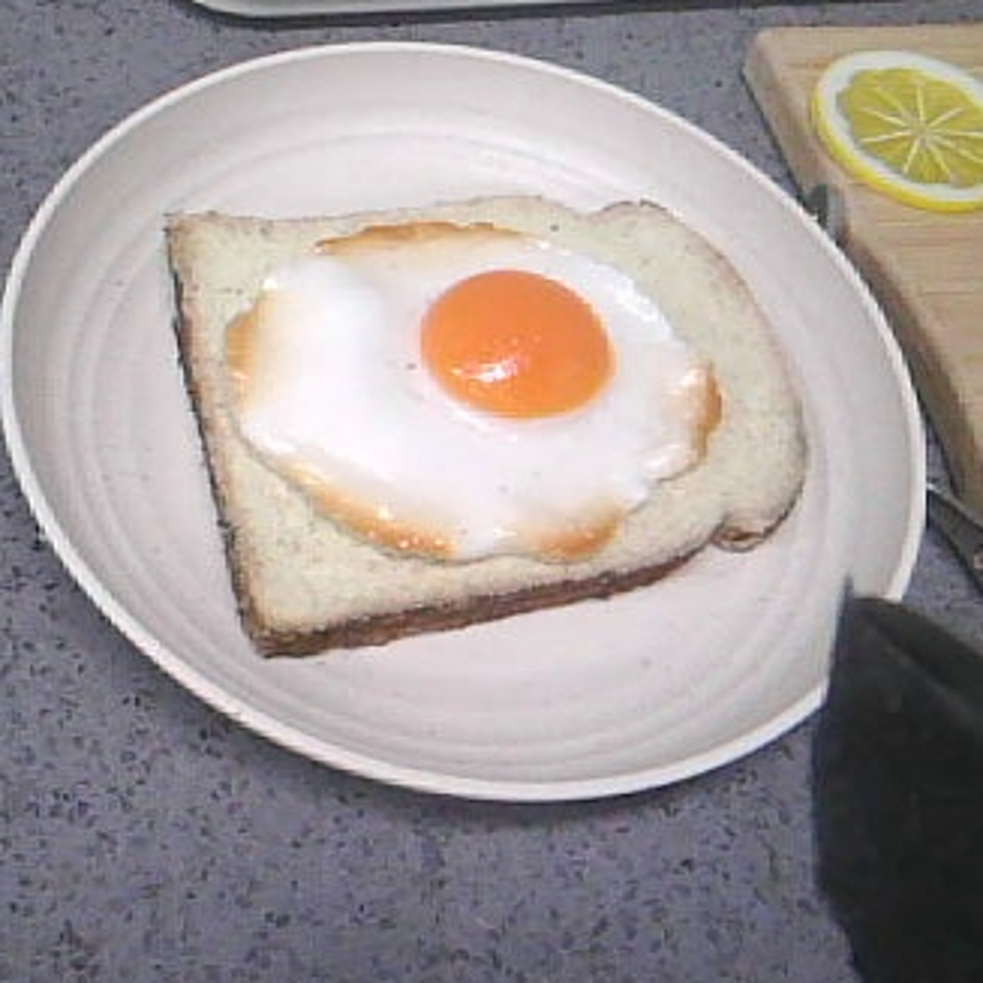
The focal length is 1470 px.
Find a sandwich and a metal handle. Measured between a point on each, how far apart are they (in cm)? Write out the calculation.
Sandwich: at (479, 410), depth ≈ 30.6 cm
Metal handle: at (975, 548), depth ≈ 32.7 cm
Offset in the image plane ≈ 11.5 cm
Depth offset = 32.7 - 30.6 = 2.1 cm
Total distance = sqrt(offset in the image plane^2 + depth offset^2) = sqrt(11.5^2 + 2.1^2) = 11.7 cm
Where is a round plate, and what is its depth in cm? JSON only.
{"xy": [118, 244], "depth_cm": 33.8}
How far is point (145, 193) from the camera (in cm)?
34.5
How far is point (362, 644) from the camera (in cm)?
29.1
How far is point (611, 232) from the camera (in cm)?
35.1
